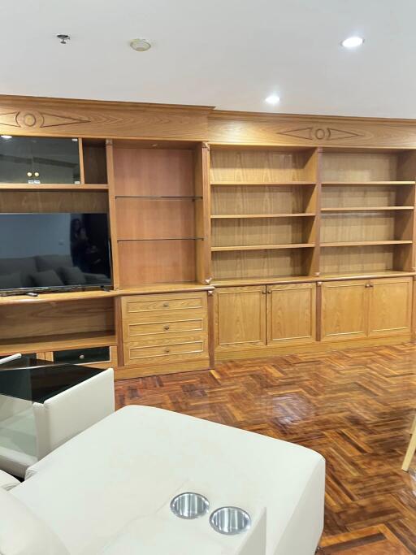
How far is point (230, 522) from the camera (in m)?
1.001
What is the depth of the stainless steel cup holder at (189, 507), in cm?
107.9
